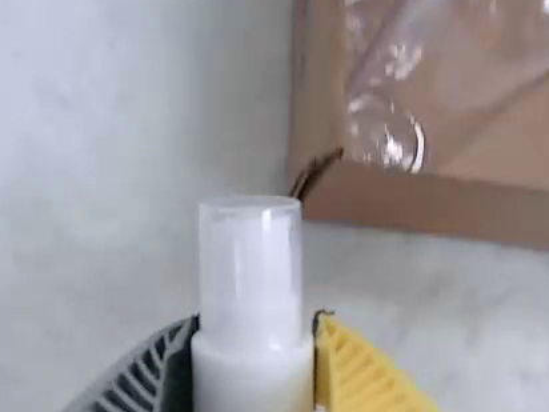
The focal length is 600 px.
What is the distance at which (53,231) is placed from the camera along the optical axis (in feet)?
0.61

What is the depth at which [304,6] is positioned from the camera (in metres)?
0.21

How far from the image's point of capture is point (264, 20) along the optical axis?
0.732ft

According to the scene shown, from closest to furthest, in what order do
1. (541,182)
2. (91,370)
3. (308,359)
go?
(308,359), (91,370), (541,182)

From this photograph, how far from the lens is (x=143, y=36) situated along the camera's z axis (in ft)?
0.70

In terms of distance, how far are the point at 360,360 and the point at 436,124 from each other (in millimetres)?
125

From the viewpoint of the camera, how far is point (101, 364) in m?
0.17

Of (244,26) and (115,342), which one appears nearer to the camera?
(115,342)

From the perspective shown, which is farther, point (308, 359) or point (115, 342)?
point (115, 342)

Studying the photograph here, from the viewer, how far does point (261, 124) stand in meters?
0.21

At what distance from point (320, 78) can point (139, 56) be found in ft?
0.23

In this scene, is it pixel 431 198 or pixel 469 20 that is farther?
pixel 469 20

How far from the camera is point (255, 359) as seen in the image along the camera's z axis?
10.8cm

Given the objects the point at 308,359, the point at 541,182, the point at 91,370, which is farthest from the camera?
the point at 541,182

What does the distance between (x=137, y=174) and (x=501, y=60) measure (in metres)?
0.14

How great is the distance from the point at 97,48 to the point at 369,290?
0.12 m

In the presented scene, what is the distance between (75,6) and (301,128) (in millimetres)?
92

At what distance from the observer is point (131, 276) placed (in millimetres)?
185

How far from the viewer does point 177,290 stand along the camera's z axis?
0.611ft

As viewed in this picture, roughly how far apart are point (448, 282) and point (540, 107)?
0.08 m

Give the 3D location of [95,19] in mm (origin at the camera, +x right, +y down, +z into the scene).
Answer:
(-62, -64, 211)

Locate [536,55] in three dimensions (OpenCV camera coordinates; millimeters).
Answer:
(99, -57, 234)

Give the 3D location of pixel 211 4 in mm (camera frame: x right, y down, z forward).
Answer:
(-23, -72, 221)
